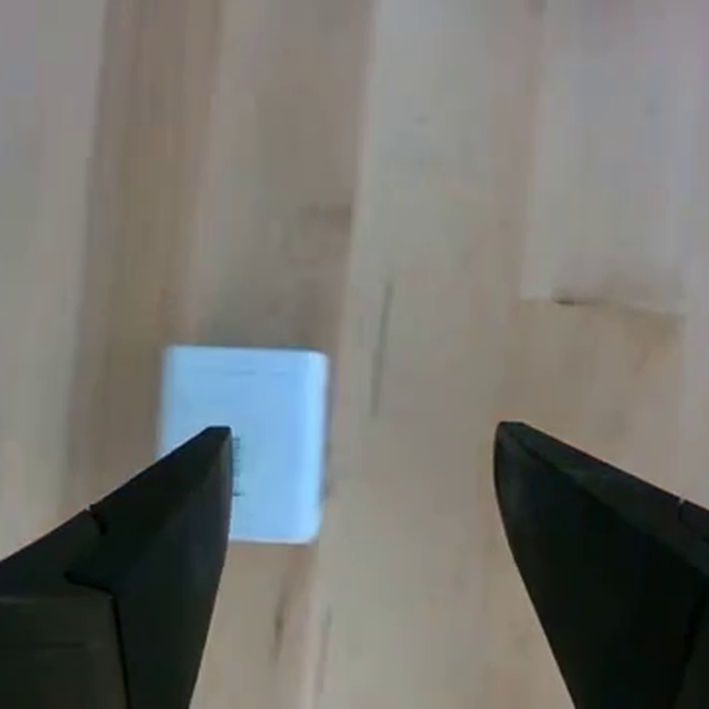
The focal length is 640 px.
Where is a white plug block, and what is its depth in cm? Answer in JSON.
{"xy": [251, 390], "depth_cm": 14.5}
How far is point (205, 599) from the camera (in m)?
0.088
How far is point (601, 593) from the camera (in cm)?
7.5
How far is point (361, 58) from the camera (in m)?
0.175
